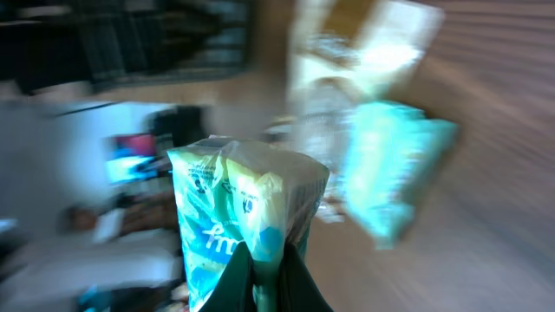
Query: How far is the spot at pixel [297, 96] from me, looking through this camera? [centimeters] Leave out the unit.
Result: 29.8
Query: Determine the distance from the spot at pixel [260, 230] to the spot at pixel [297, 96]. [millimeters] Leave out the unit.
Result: 236
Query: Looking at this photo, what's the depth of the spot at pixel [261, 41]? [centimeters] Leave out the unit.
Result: 47.0
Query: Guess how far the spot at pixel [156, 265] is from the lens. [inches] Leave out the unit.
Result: 16.6
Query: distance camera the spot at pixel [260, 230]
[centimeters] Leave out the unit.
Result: 7.9
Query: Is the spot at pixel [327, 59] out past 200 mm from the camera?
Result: Yes.
